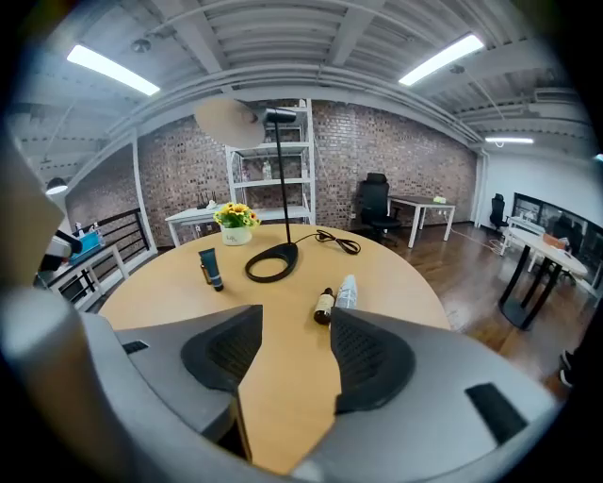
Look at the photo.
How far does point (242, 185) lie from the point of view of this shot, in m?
~1.538 m
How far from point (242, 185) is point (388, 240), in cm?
~242.8 cm
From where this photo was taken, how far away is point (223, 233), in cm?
~57.8 cm
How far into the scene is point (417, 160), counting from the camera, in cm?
~225.0 cm
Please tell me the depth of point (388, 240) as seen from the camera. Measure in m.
~2.249 m
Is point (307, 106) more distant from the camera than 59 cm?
yes
